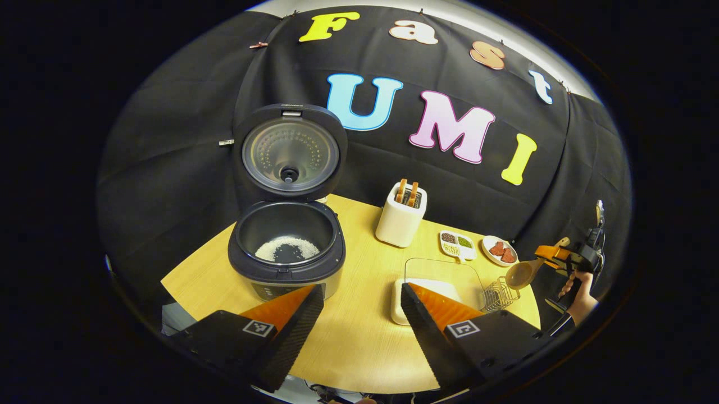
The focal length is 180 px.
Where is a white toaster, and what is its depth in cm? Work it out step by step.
Pixel: (401, 217)
Opposite edges: (384, 206), (421, 220)
Apparent span = √((421 - 384)² + (220 - 206)²) = 40 px
Real span ≈ 11.9 cm
Distance from the camera = focal length × real span / apparent span = 180 × 11.9 / 40 = 53.5 cm
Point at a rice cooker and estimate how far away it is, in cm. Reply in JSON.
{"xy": [287, 247], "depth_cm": 41.2}
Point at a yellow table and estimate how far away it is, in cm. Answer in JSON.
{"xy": [359, 336], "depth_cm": 27.8}
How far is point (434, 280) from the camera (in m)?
0.427
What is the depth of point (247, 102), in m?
0.660
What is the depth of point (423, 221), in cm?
75.9
